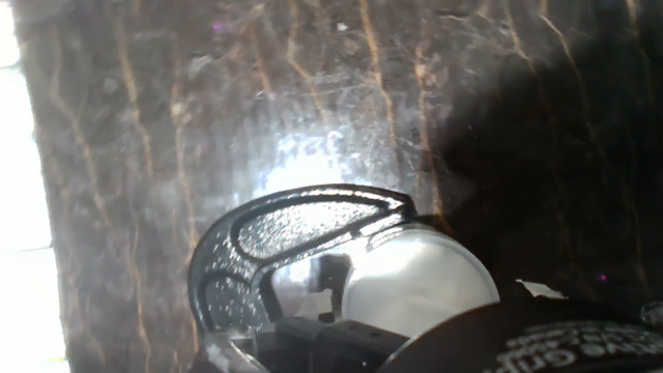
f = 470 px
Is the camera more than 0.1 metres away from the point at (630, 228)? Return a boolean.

true

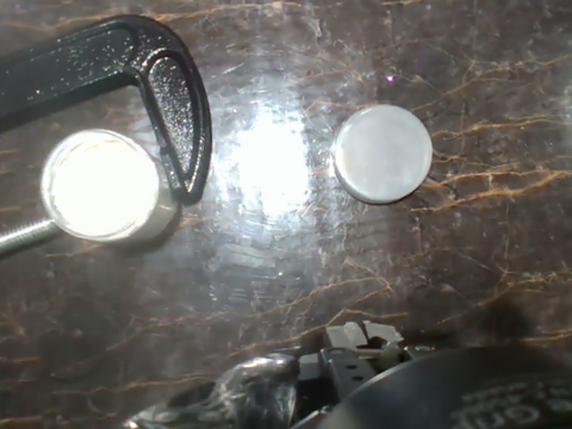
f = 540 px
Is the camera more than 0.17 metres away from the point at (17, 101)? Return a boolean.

true

